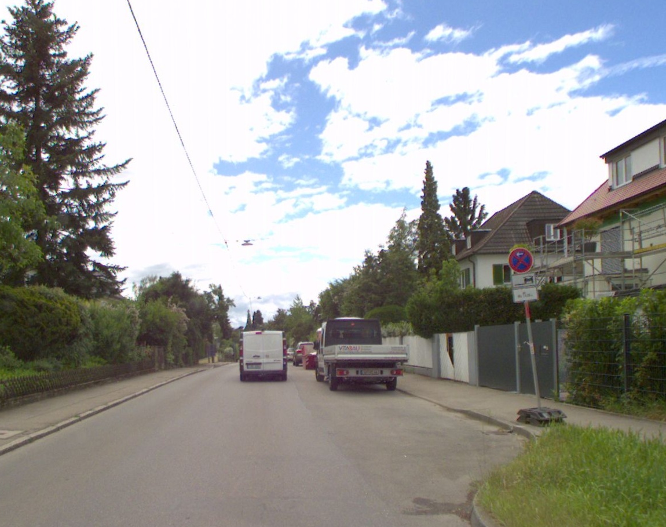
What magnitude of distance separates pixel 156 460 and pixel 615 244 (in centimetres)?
2662

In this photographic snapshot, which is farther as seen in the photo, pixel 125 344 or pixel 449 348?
pixel 125 344

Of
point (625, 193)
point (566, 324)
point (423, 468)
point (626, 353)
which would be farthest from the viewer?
point (625, 193)

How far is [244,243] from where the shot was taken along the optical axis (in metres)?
26.4

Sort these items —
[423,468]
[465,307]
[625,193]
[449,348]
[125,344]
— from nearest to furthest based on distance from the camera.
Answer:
[423,468] → [449,348] → [465,307] → [125,344] → [625,193]

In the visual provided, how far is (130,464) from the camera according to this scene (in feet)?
20.9

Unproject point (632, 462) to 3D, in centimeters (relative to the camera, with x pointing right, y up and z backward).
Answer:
(224, -152, -450)

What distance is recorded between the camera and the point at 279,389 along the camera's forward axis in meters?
16.6

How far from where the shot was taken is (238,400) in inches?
530

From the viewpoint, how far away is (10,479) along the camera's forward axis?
5.75 meters

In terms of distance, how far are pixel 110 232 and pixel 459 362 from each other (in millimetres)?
17933

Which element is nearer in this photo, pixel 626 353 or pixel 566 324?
pixel 626 353

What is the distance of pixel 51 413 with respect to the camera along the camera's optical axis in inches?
422

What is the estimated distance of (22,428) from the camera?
8.96m

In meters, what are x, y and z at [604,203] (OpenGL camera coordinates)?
(11.98, 2.46, -28.11)

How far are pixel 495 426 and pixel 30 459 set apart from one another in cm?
742

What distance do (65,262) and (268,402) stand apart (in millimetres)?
17334

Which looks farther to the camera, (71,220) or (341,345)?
(71,220)

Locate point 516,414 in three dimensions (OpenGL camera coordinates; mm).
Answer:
(3148, -2674, -10216)

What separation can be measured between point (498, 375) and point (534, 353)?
1.98m

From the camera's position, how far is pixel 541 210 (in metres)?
40.9

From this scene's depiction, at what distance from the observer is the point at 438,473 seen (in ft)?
20.0

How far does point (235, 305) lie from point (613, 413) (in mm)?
40140
